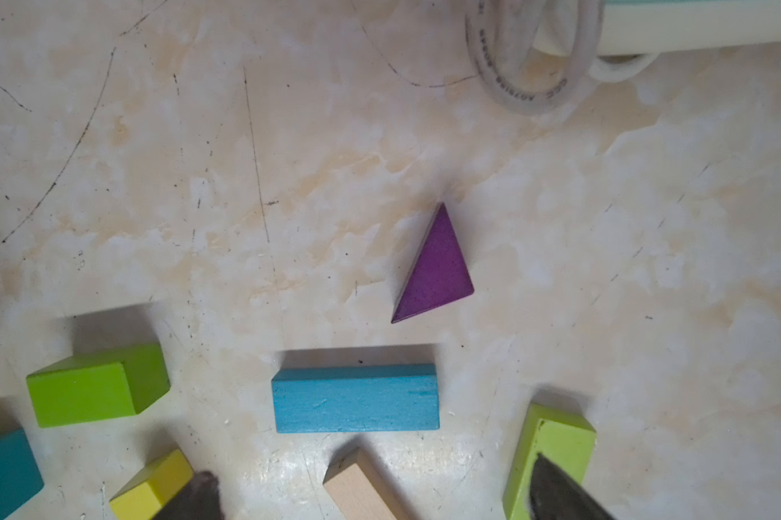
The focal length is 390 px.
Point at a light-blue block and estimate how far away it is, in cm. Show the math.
Pixel: (344, 399)
Opposite edges: (273, 402), (437, 396)
Size in the image = sqrt((437 - 273)^2 + (402 - 396)^2) = 164 px
Real size ≈ 8.9 cm
Distance from the camera = focal length * real size / size in the image = 390 * 8.9 / 164 = 21.2 cm
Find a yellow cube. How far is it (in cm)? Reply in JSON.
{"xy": [161, 479], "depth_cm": 21.9}
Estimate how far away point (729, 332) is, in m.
0.196
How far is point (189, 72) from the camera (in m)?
0.208
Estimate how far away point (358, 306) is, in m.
0.215
